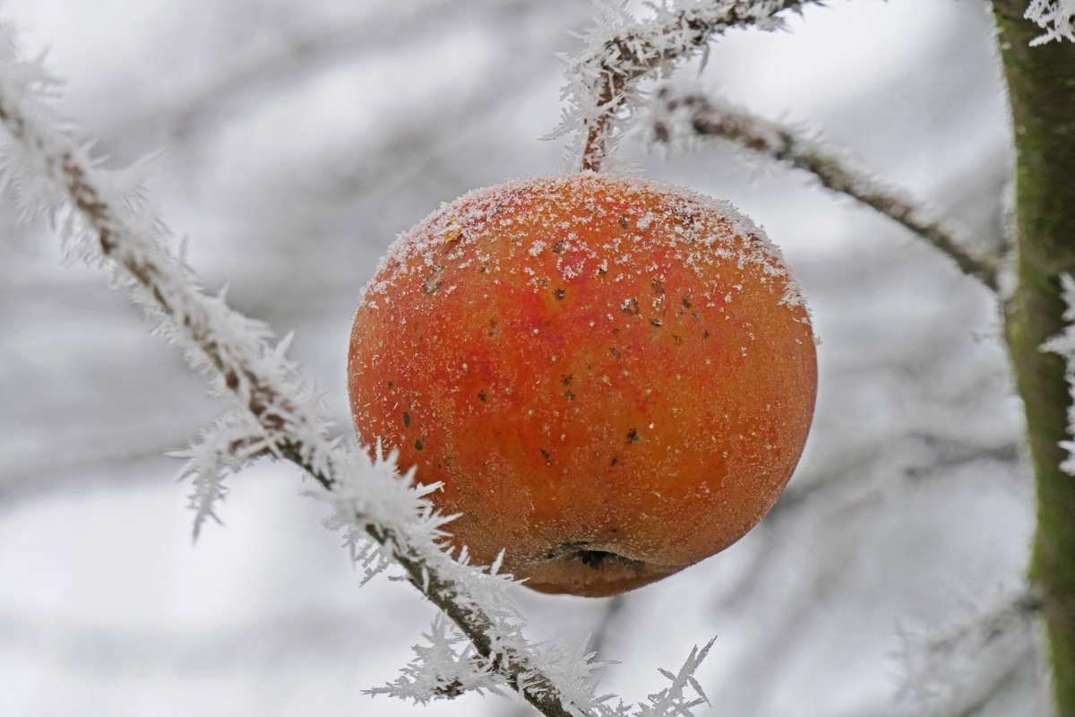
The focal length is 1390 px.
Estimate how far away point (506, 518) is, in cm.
19.9
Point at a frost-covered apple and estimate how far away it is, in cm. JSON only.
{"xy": [589, 375], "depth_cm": 19.4}
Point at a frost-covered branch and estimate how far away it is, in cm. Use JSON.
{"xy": [811, 157], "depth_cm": 24.0}
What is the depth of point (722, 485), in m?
0.203
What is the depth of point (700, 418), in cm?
19.8
